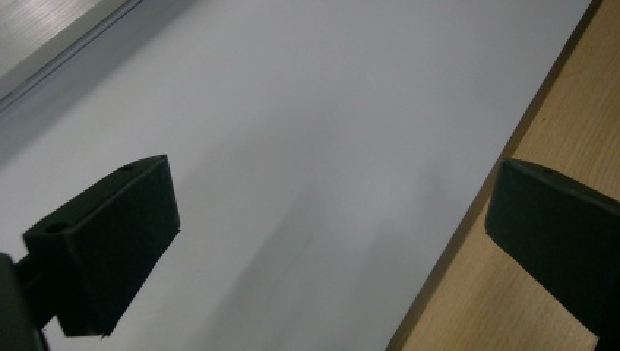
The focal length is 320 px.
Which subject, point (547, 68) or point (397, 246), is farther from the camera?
point (547, 68)

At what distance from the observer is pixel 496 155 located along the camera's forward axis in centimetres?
13.8

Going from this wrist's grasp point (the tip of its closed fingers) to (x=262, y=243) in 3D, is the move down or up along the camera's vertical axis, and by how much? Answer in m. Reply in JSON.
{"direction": "down", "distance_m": 0.027}

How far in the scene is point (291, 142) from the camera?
15.5 cm

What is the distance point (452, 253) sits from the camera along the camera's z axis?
0.429 ft

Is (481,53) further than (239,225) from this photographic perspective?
Yes

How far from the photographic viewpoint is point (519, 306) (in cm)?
12.1

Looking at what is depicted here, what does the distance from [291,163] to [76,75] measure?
15.9 cm

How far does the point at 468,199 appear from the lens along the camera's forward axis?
0.429 ft

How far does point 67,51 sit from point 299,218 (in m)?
0.19

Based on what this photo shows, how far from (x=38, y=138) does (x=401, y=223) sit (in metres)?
0.20

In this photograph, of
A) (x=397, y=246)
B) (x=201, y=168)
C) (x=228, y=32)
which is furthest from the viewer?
(x=228, y=32)

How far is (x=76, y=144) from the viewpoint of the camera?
0.568 ft

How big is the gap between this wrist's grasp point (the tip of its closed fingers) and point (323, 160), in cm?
3.8

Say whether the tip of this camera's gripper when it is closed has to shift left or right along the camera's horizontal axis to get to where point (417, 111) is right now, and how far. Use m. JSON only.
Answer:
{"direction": "right", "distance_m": 0.042}

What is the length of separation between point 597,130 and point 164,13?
0.26m

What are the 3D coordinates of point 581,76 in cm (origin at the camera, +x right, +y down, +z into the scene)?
(14.3, -5.2, 16.7)

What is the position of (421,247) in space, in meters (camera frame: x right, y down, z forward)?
(0.044, 0.028, 0.124)

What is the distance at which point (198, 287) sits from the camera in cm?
12.9

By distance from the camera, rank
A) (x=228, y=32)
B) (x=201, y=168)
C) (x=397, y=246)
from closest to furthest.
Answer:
(x=397, y=246) < (x=201, y=168) < (x=228, y=32)

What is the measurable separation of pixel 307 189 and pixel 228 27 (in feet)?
0.42

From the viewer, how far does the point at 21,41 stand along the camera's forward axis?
198 millimetres

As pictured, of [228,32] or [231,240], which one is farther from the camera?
[228,32]

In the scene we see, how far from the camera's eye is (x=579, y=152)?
14.9 cm

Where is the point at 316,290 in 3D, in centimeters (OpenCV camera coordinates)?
(0.2, 4.4, 12.2)

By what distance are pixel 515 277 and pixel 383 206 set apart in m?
0.06

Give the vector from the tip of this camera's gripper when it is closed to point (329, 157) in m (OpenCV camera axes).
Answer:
(-0.001, -0.011, 0.037)
